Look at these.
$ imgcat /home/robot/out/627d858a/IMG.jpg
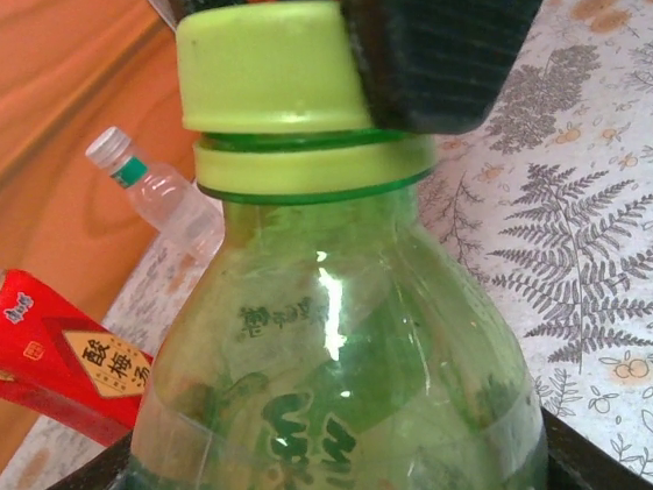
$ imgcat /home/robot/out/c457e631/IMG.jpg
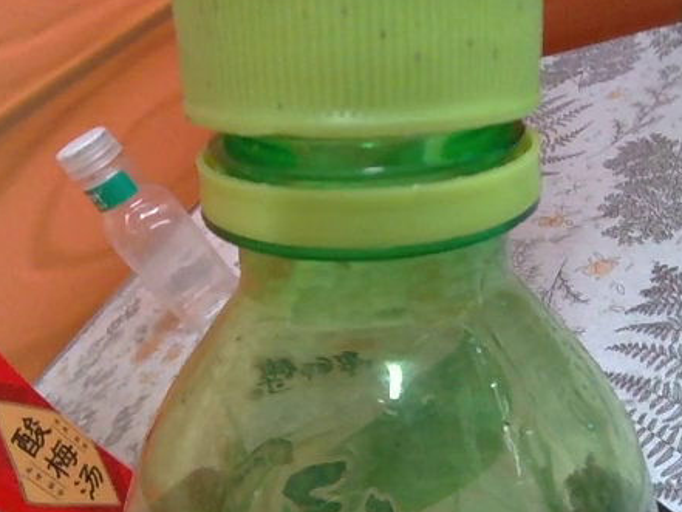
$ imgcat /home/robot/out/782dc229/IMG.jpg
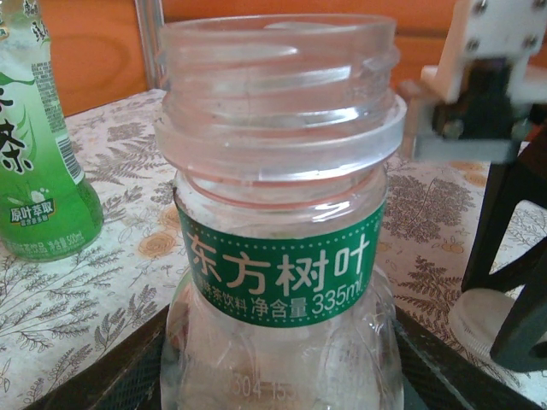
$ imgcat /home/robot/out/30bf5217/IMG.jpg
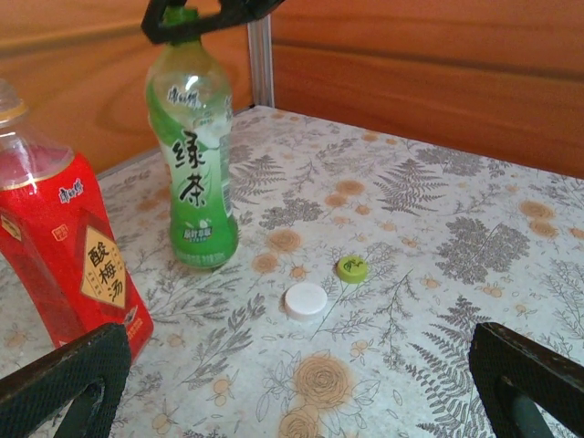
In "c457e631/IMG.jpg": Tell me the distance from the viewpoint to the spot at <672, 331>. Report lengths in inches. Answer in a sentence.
The spot at <672, 331> has a depth from the camera of 10.9 inches.
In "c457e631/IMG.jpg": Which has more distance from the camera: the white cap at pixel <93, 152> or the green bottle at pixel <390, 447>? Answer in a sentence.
In terms of distance to the camera, between the green bottle at pixel <390, 447> and the white cap at pixel <93, 152> the larger belongs to the white cap.
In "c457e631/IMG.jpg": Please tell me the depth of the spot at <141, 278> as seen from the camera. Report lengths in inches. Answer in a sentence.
The distance between the lens and the spot at <141, 278> is 18.9 inches.
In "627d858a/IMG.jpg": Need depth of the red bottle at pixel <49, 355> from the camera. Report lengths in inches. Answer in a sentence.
The depth of the red bottle at pixel <49, 355> is 9.7 inches.
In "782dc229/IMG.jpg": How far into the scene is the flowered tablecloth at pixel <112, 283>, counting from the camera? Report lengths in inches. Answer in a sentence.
From where the picture was taken, the flowered tablecloth at pixel <112, 283> is about 8.6 inches away.
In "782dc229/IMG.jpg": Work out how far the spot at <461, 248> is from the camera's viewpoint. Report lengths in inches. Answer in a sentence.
Relative to the camera, the spot at <461, 248> sits at a depth of 10.2 inches.
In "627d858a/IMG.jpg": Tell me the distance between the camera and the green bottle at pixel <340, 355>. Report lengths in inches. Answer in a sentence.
From the lens, the green bottle at pixel <340, 355> is about 2.2 inches away.
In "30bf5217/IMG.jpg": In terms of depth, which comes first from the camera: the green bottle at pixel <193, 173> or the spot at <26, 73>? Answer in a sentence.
Comparing how far the green bottle at pixel <193, 173> and the spot at <26, 73> are from the camera, the nearer is the green bottle at pixel <193, 173>.
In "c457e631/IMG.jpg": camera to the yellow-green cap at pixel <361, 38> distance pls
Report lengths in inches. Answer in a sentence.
Looking through the camera, the yellow-green cap at pixel <361, 38> is about 2.0 inches away.
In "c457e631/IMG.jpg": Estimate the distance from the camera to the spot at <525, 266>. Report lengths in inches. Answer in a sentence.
The spot at <525, 266> has a depth from the camera of 14.4 inches.
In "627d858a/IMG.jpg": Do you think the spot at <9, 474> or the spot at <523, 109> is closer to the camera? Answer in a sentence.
Of the spot at <9, 474> and the spot at <523, 109>, the lower depth value goes to the spot at <523, 109>.
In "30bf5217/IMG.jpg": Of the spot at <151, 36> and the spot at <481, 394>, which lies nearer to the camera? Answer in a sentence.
Of the spot at <151, 36> and the spot at <481, 394>, the one in front from the camera's view is the spot at <481, 394>.
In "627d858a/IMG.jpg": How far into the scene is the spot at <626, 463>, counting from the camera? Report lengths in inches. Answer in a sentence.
Along the camera's viewing axis, the spot at <626, 463> is 7.2 inches out.
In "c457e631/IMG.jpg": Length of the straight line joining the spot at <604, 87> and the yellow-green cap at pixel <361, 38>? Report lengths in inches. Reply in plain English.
Straight-line distance, the spot at <604, 87> to the yellow-green cap at pixel <361, 38>: 20.1 inches.
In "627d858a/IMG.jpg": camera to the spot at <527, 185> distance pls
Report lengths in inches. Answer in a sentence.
The distance from the camera to the spot at <527, 185> is 12.3 inches.
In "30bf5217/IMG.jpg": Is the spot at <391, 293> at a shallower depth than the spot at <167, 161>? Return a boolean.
false
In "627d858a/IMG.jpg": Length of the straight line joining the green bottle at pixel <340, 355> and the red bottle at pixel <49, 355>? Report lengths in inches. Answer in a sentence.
The green bottle at pixel <340, 355> and the red bottle at pixel <49, 355> sit about 9.8 inches from each other.
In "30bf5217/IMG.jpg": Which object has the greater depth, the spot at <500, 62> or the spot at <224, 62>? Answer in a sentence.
When the spot at <500, 62> and the spot at <224, 62> are compared by camera distance, the farther is the spot at <224, 62>.
